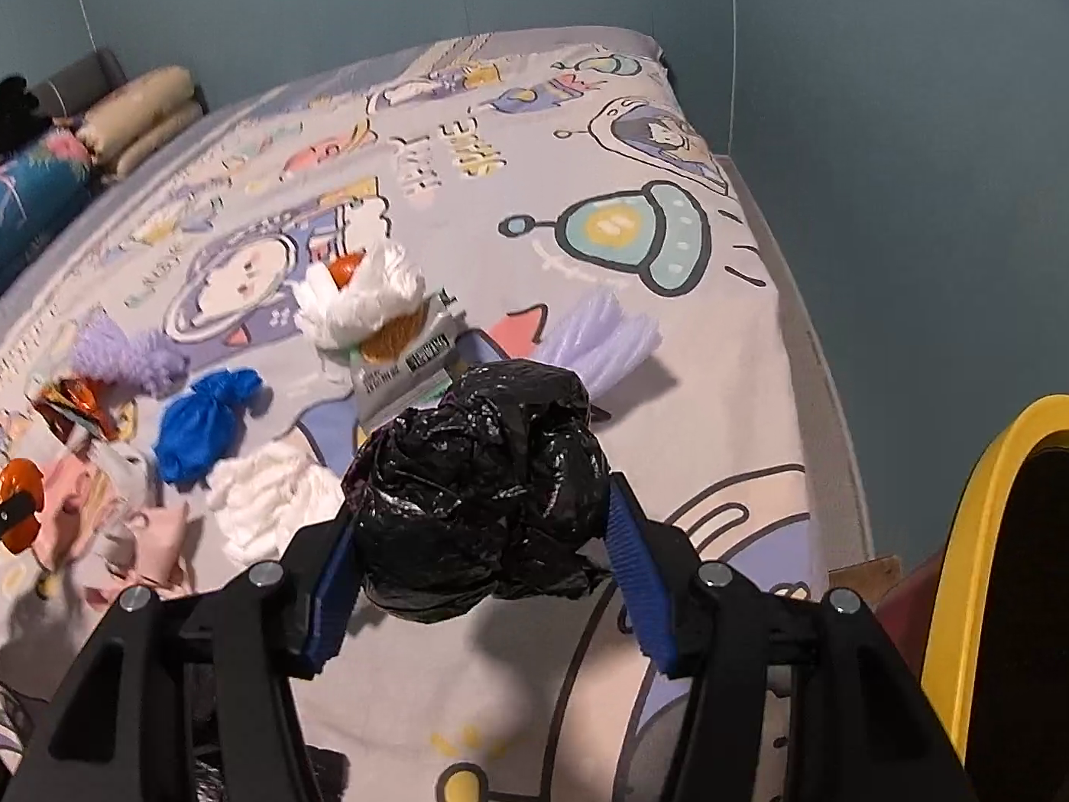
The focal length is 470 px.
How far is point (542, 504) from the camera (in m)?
0.10
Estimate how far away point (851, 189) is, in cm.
61.0
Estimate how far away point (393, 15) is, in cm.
125.5
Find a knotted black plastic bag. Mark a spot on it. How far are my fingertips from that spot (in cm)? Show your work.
Where the fingertips would meet: pixel (495, 491), depth ≈ 12.9 cm
Knotted black plastic bag: pixel (474, 498), depth ≈ 9.6 cm
Forward = object depth - fingertip depth = 9.6 - 12.9 = -3.3 cm
Right of the fingertips ≈ -0.5 cm
Down from the fingertips ≈ -0.8 cm
Total distance = sqrt(forward^2 + right^2 + down^2) = sqrt((-3.3)^2 + (-0.5)^2 + (-0.8)^2) = 3.4 cm
